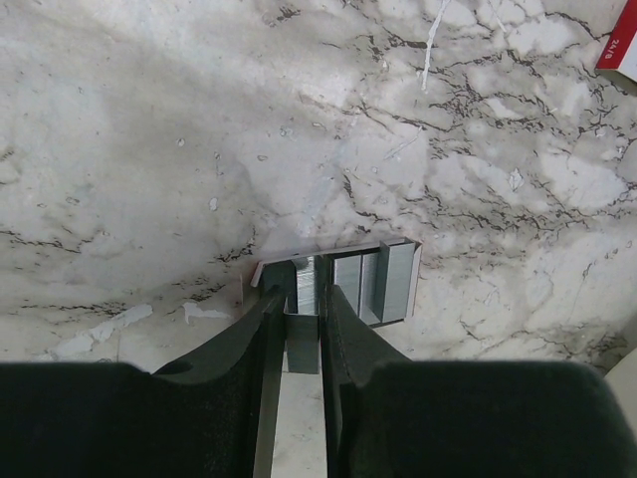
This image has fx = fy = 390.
Prompt: is the surface at x=464, y=221 behind the surface at x=157, y=268 depth-wise
Return a boolean.
Response: true

Prompt: distance from camera to the surface at x=184, y=311? Tell me briefly.
Response: Looks like 15.1 cm.

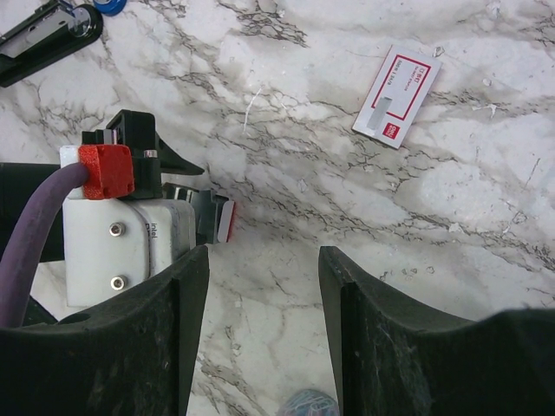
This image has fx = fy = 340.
Prompt: is the surface at x=106, y=231 behind the surface at x=156, y=22 depth-wise
Return a boolean.
Response: false

Prompt: distance from camera to the surface at x=475, y=393? Tell me briefly.
Response: Looks like 4.1 cm.

